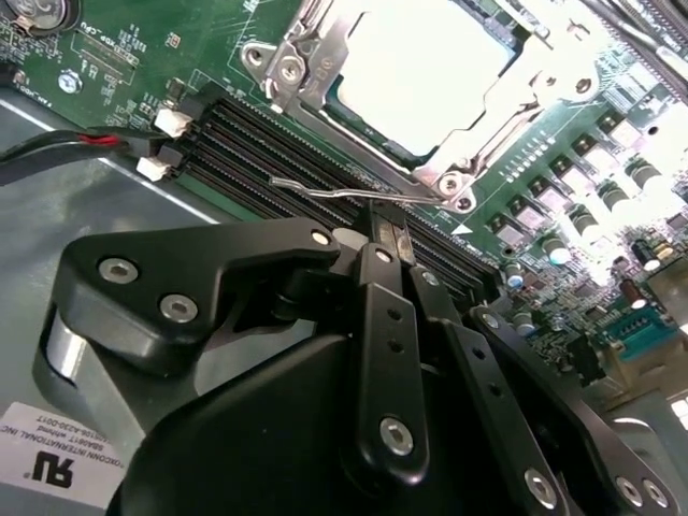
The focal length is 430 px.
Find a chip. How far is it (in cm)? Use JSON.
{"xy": [425, 75], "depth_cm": 13.4}
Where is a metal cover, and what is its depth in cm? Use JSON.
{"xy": [324, 65], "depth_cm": 13.5}
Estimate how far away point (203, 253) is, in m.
0.09
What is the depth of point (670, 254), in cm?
17.2
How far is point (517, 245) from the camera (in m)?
0.18
